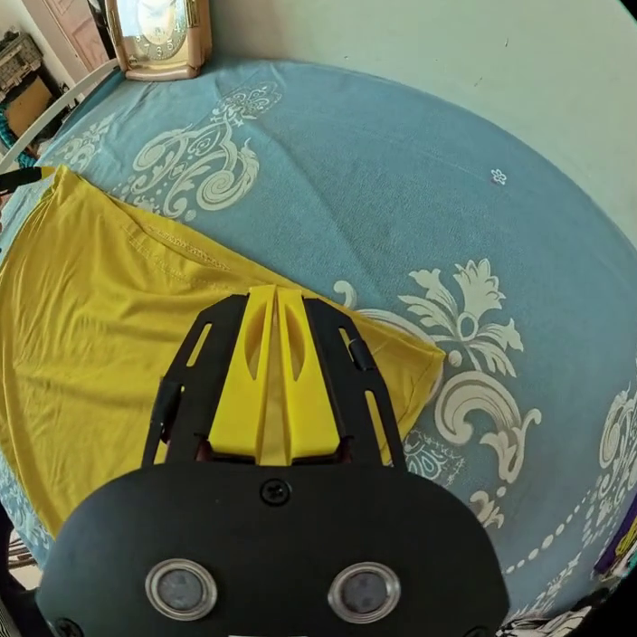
Operator: Is the point at x=413, y=436 more than 8.8 centimetres from where the picture was taken?
Robot: yes
Operator: Tell me the distance from the viewpoint to the point at x=72, y=329. Reply in plain English.
Robot: Estimated at 19.9 centimetres.
Operator: Judging by depth only, is the point at x=450, y=227 nearer to the viewer than the point at x=154, y=84?
Robot: yes
